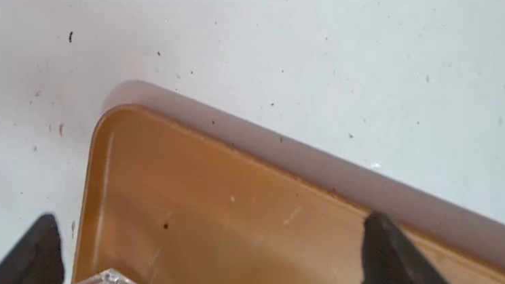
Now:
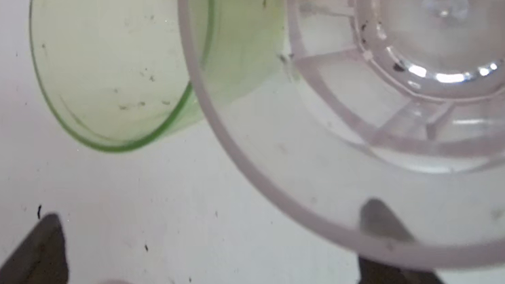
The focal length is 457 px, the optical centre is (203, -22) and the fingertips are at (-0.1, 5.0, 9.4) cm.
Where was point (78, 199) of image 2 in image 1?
[106, 25]
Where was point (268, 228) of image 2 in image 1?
[254, 28]
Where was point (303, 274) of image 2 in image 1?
[276, 58]
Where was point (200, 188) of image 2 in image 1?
[204, 5]
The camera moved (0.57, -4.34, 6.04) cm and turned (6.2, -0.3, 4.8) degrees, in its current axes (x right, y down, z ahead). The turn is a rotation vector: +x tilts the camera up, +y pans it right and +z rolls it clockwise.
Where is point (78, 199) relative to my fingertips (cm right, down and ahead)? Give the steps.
Match in image 1: (106, 25)
Lens distortion: small, but non-square pixels can throw off triangulation
Depth by eye ≈ 24.5 cm
Right of the camera ≈ -6.7 cm
Down from the camera ≈ 11.1 cm
From the fingertips = (right, down, depth) - fingertips = (-6.7, 11.1, 24.5) - (-0.1, 5.0, 9.4) = (-6.6, 6.1, 15.1) cm
Between the fingers? no
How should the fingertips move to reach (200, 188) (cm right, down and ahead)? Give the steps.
Match in image 1: (204, 5)
Lens distortion: small, but non-square pixels can throw off triangulation
Depth by eye ≈ 20.1 cm
Right of the camera ≈ -0.1 cm
Down from the camera ≈ 8.7 cm
From the fingertips = (right, down, depth) - fingertips = (-0.1, 8.7, 20.1) - (-0.1, 5.0, 9.4) = (0.0, 3.7, 10.7) cm
Between the fingers? no
